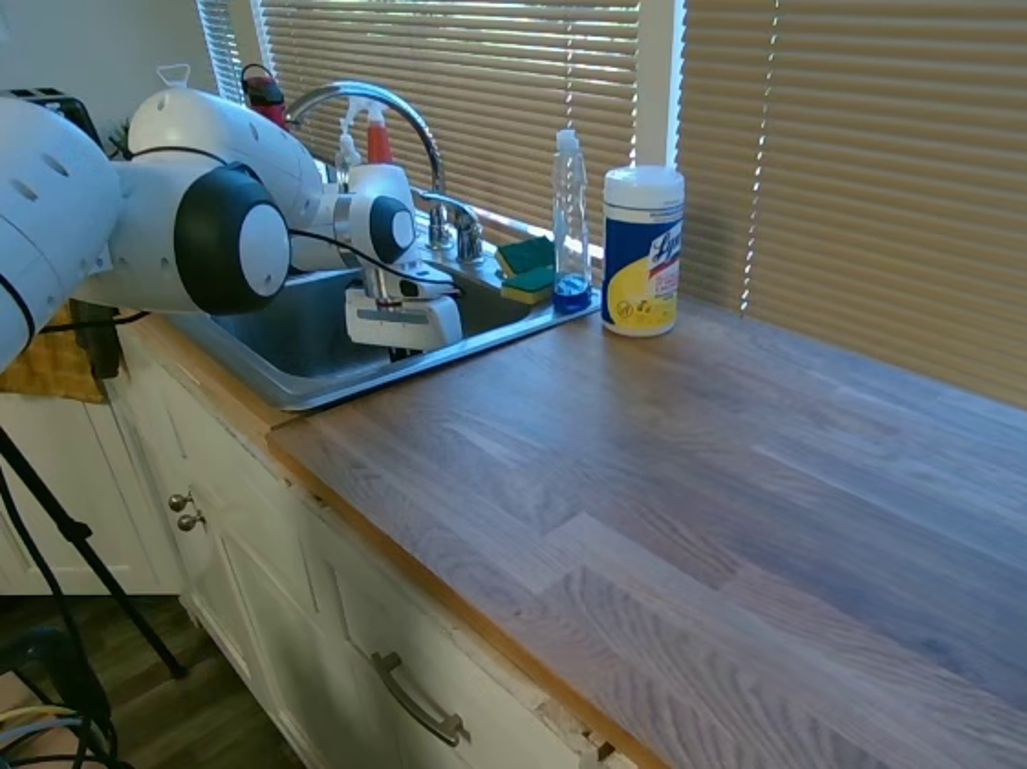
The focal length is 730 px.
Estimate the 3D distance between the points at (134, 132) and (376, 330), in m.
0.514
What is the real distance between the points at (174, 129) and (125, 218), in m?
0.108
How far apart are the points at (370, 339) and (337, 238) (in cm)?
22.2
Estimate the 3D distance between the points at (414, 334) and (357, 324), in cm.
11.5
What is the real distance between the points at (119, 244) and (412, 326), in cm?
53.5
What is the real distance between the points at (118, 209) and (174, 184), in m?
0.041
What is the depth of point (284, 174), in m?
0.647
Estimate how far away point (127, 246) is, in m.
0.502
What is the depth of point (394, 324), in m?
1.048
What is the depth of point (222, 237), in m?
0.504
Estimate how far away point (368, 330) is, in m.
1.081
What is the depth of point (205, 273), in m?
0.508
